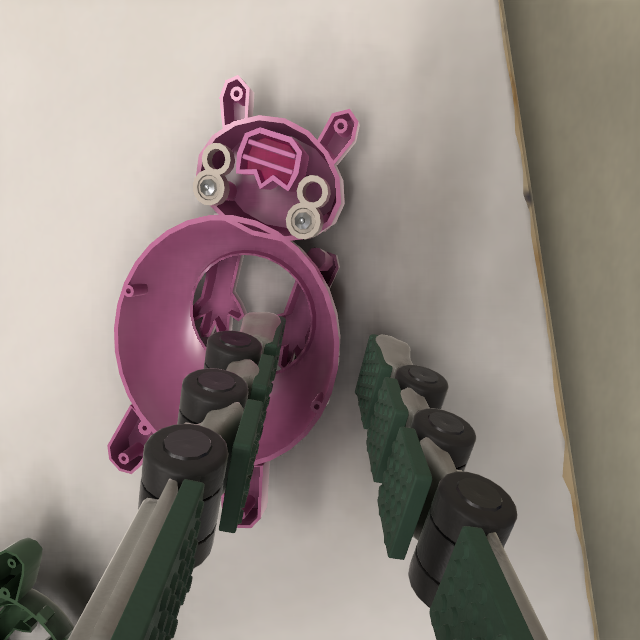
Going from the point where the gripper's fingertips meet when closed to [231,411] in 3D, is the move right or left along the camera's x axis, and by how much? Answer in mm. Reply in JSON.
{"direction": "left", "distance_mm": 19}

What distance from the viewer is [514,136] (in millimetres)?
156

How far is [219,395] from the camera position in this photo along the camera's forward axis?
0.108 meters

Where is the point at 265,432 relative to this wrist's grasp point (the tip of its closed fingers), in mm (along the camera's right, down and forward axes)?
(-20, 21, 27)

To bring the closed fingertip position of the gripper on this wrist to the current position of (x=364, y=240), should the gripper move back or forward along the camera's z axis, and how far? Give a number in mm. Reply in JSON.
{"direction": "forward", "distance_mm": 25}

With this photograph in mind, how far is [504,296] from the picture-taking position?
0.542ft

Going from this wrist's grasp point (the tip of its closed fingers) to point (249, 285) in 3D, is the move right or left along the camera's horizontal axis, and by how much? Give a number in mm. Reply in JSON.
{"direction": "left", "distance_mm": 27}

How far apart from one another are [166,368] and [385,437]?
0.316 ft

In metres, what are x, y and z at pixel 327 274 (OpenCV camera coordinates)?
(0.003, -0.016, 0.178)

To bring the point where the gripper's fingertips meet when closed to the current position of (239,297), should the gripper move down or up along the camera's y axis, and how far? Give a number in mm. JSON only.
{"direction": "up", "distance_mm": 27}

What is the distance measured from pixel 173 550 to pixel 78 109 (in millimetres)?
183

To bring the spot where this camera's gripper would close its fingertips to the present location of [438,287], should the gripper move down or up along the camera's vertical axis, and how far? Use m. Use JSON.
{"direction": "up", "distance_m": 0.030}

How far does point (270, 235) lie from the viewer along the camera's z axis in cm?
15.1

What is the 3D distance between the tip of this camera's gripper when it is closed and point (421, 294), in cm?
5.0

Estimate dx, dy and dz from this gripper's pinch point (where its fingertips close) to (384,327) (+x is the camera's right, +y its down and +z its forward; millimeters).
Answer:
(22, -16, 29)

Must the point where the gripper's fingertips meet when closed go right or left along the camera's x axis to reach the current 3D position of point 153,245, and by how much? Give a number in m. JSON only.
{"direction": "left", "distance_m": 0.055}

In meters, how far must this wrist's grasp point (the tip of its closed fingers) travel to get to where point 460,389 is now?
0.055

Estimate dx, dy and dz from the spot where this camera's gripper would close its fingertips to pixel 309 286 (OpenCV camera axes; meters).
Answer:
(-0.004, -0.030, 0.024)

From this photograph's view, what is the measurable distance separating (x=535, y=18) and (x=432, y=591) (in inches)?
7.29

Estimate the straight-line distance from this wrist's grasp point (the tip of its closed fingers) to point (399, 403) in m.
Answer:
0.032
